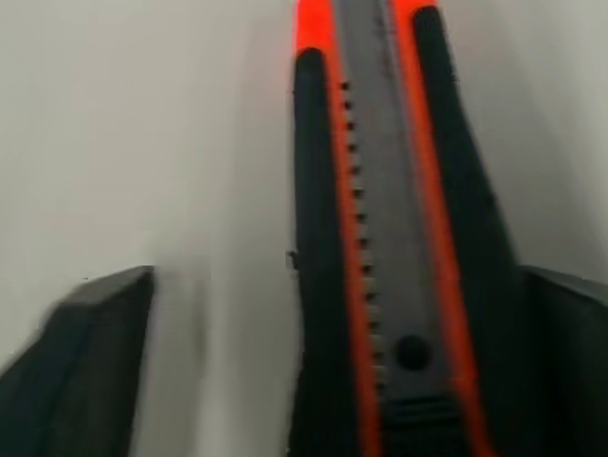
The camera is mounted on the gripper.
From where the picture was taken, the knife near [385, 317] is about 0.09 m away.
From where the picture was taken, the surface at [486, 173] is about 0.10 m away.
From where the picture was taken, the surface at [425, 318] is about 0.09 m away.
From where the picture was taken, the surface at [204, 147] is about 0.11 m away.
